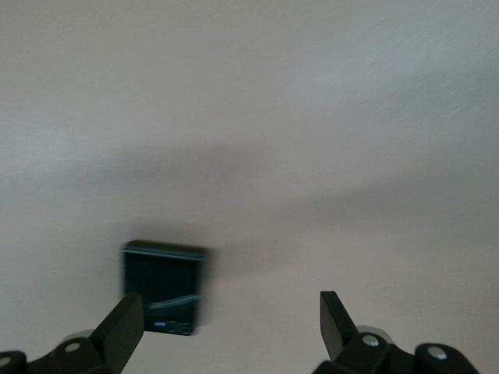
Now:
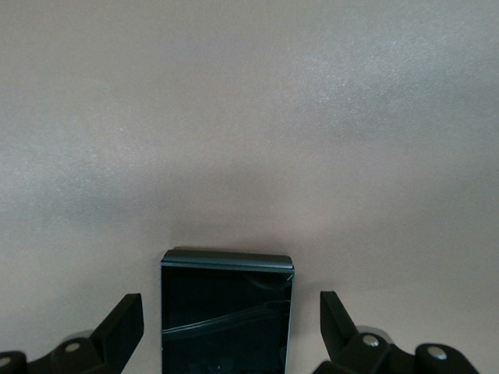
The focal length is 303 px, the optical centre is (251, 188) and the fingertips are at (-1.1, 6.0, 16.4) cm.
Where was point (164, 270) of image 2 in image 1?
[126, 256]
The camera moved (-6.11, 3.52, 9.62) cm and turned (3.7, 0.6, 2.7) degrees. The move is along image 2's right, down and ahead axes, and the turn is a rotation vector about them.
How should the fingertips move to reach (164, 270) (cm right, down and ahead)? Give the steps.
Match in image 1: (126, 256)
Lens distortion: small
Corrected for the turn = (126, 256) rotated by (-3.7, -0.6, -2.7) degrees = (124, 283)
Shift in x = 124 − 164 = -40 px
Pixels from centre = 124 − 251 = -127 px
Depth = (focal length × move right − pixels from centre × move ahead) ÷ shift = (303 × (-6.11) − (-127) × 9.62) ÷ (-40) = (-1851.33 − (-1221.74)) ÷ (-40) = -629.59 ÷ (-40) = 15.7 cm
Right of the camera = (x − centre x) × depth ÷ focal length = (164 − 251) × 15.7 ÷ 303 = -4.5 cm
Down from the camera = (y − centre y) × depth ÷ focal length = (270 − 188) × 15.7 ÷ 303 = 4.2 cm
Offset = (right, down, depth) − fingertips = (-4.5, 4.2, 15.7) − (-1.1, 6.0, 16.4) = (-3.4, -1.8, -0.7) cm
Is that point where the fingertips would close? maybe
